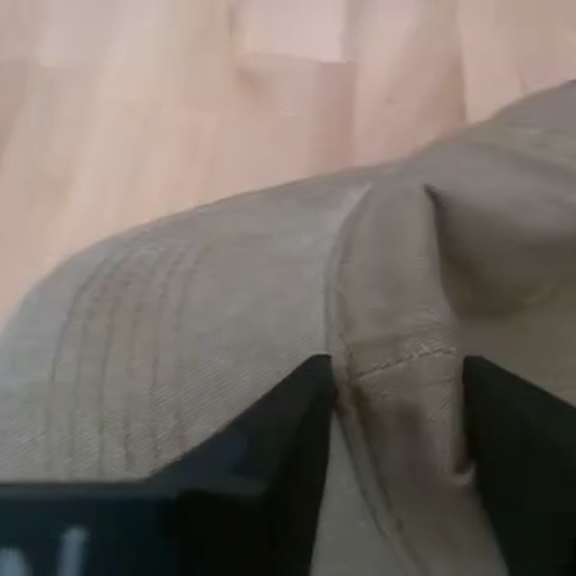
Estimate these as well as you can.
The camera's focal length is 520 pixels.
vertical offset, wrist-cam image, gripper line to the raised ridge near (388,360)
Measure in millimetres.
up: 11
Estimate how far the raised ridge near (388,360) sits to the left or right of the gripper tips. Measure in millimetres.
left: 3
